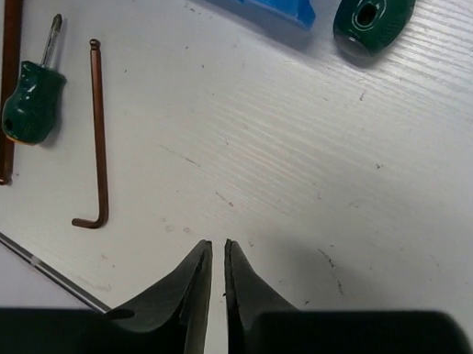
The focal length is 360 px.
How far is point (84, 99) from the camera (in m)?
0.273
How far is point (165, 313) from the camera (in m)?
0.075
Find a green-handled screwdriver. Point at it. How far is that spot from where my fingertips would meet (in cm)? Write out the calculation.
Where the fingertips would meet: pixel (218, 249), depth ≈ 14.9 cm
Green-handled screwdriver: pixel (375, 11), depth ≈ 16.6 cm
Ahead = object depth - fingertip depth = 16.6 - 14.9 = 1.7 cm
Right of the fingertips ≈ 7.3 cm
Down from the fingertips ≈ -10.9 cm
Distance = √(ahead² + right² + down²) = √(1.7² + 7.3² + (-10.9)²) = 13.2 cm
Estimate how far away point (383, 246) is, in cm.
22.3
